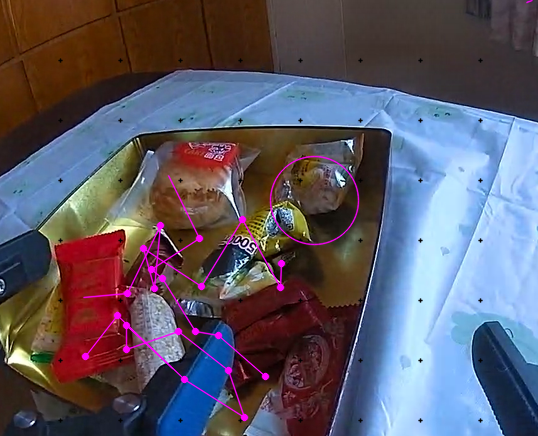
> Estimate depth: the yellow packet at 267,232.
Approximately 27.1 cm.
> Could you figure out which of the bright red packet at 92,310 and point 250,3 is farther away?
Point 250,3.
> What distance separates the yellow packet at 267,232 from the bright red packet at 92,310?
Approximately 13.3 cm.
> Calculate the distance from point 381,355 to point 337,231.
Approximately 11.8 cm.
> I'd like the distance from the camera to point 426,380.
Approximately 18.6 cm.
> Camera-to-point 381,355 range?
Approximately 20.0 cm.
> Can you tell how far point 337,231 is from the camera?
Approximately 29.7 cm.
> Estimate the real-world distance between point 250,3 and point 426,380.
Approximately 179.8 cm.
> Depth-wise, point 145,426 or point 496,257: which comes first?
Point 145,426.
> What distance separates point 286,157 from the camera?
Approximately 35.3 cm.
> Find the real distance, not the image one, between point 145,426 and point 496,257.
Approximately 26.3 cm.
